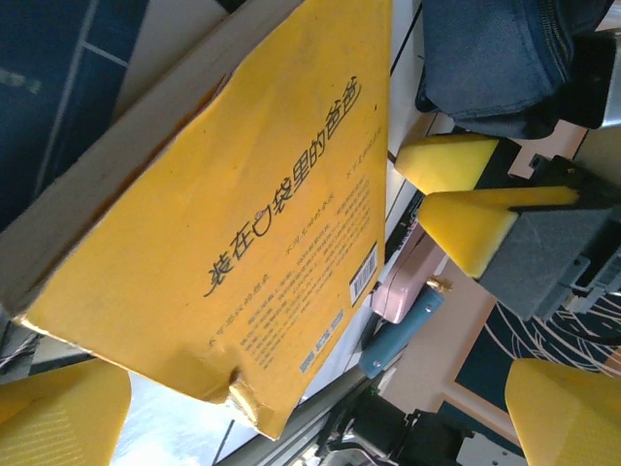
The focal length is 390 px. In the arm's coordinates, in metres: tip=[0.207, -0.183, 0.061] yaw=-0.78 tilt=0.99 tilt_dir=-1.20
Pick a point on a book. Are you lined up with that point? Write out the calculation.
Book: at (253, 234)
Spot straight below the gripper: (204, 298)
Offset right in the image ≈ 0.023 m
Offset up in the image ≈ 0.007 m
Image right, in the arm's axes = (cos(yaw), sin(yaw)) = (cos(-0.78), sin(-0.78)) = (0.711, -0.703)
Image up, in the arm's axes = (-sin(yaw), cos(yaw)) = (0.703, 0.711)
Move = offset right · image right + offset up · image up = 0.023 · (0.711, -0.703) + 0.007 · (0.703, 0.711) = (0.021, -0.011) m
Target = tip + move = (0.207, -0.183) + (0.021, -0.011) = (0.228, -0.194) m
Distance to move = √(0.021² + (-0.011)²) = 0.024 m
Lined up (within 0.02 m)? 0.024 ≥ 0.02, so no
